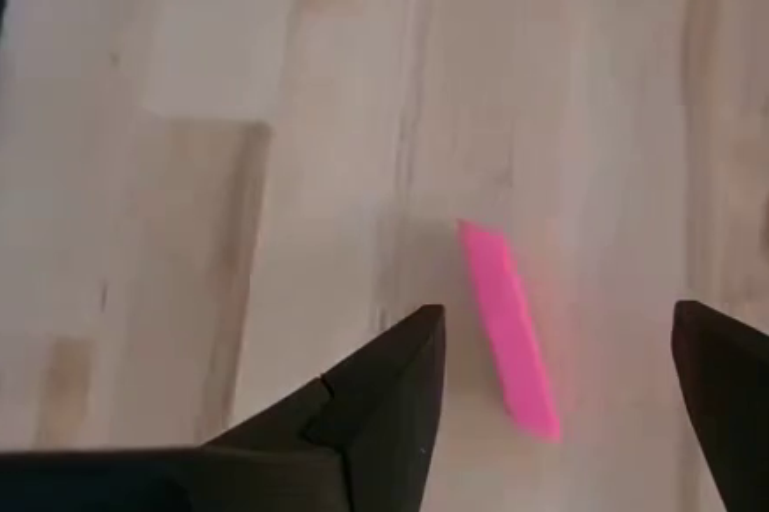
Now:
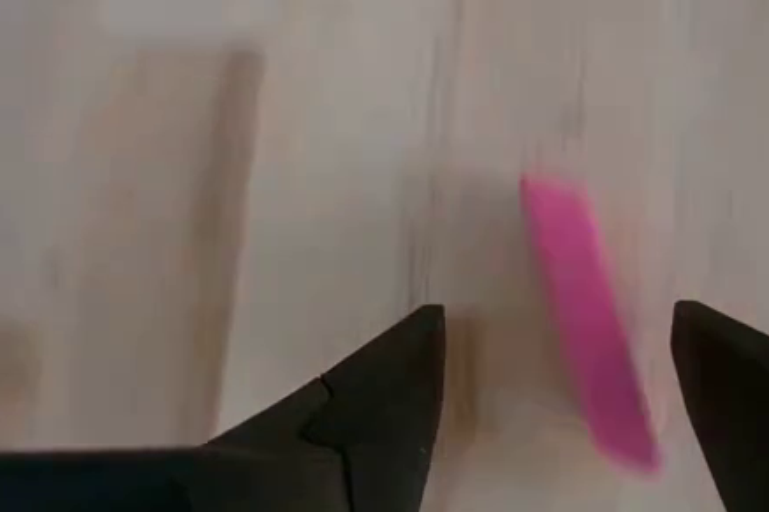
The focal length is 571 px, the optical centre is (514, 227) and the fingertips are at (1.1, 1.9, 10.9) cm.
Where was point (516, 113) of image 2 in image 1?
[462, 172]
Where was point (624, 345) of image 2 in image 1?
[538, 346]
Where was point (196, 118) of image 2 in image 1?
[218, 176]
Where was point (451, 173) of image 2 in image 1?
[412, 217]
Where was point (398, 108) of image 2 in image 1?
[373, 167]
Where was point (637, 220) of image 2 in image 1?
[550, 252]
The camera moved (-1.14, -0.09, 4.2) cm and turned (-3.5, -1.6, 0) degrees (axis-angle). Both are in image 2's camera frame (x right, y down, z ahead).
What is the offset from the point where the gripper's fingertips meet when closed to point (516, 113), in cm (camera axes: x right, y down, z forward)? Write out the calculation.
Same point in image 1: (462, 172)
Lens distortion: small
Corrected for the turn = (462, 172) rotated by (3.5, 1.6, 0) degrees = (478, 137)
Parallax in x = 478 − 516 = -38 px
Pixels from centre = 478 − 514 = -36 px
Depth = (focal length × move right − pixels from centre × move ahead) / parallax = (571 × (-1.14) − (-36) × 4.2) / (-38) = (-650.94 − (-151.2)) / (-38) = -499.74 / (-38) = 13.2 cm
Right of the camera = (x − centre x) × depth / focal length = (516 − 514) × 13.2 / 571 = 0.0 cm
Down from the camera = (y − centre y) × depth / focal length = (113 − 227) × 13.2 / 571 = -2.6 cm
Offset = (right, down, depth) − fingertips = (0.0, -2.6, 13.2) − (1.1, 1.9, 10.9) = (-1.1, -4.5, 2.3) cm
If I closed now, would that point be between the fingertips? no
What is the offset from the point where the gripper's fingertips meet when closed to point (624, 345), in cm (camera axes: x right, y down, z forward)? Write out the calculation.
Same point in image 1: (538, 346)
Lens distortion: small
Corrected for the turn = (538, 346) rotated by (3.5, 1.6, 0) degrees = (554, 310)
Parallax in x = 554 − 624 = -70 px
Pixels from centre = 554 − 514 = 40 px
Depth = (focal length × move right − pixels from centre × move ahead) / parallax = (571 × (-1.14) − 40 × 4.2) / (-70) = (-650.94 − 168) / (-70) = -818.94 / (-70) = 11.7 cm
Right of the camera = (x − centre x) × depth / focal length = (624 − 514) × 11.7 / 571 = 2.3 cm
Down from the camera = (y − centre y) × depth / focal length = (345 − 227) × 11.7 / 571 = 2.4 cm
Offset = (right, down, depth) − fingertips = (2.3, 2.4, 11.7) − (1.1, 1.9, 10.9) = (1.2, 0.5, 0.8) cm
If I closed now, would that point be between the fingertips? maybe
